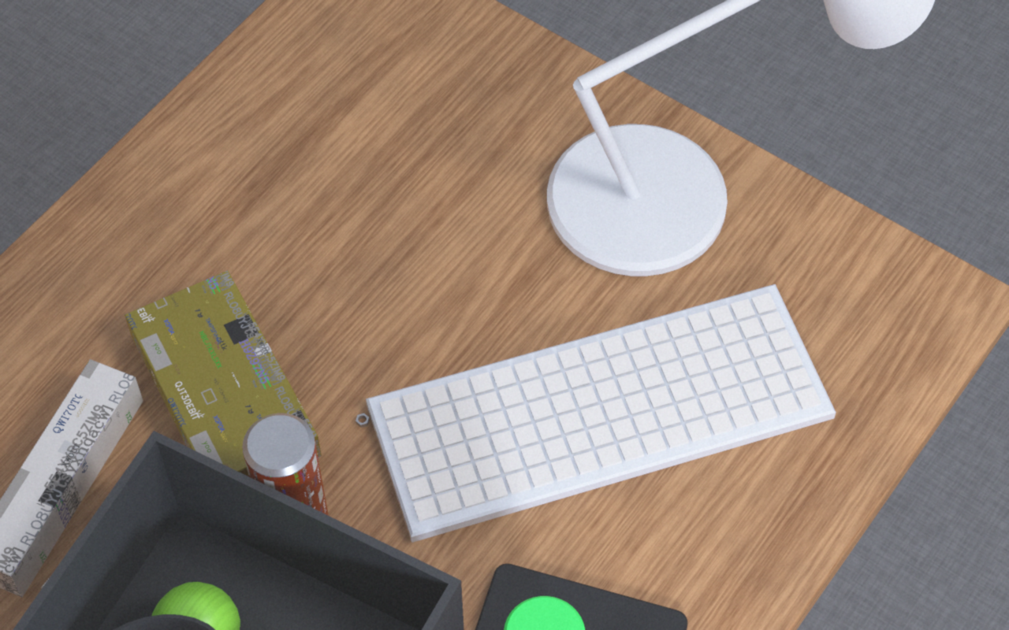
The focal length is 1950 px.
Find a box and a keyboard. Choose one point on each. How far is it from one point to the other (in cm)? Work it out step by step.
Box: pixel (62, 470), depth ≈ 152.1 cm
Keyboard: pixel (596, 411), depth ≈ 157.4 cm
Gap across the image ≈ 42.1 cm
Depth gap = 157.4 - 152.1 = 5.3 cm
Total distance = √(gap across the image² + depth gap²) = √(42.1² + 5.3²) = 42.4 cm
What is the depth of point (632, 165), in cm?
170.2
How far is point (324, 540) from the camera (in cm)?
143.7
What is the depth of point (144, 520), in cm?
148.7
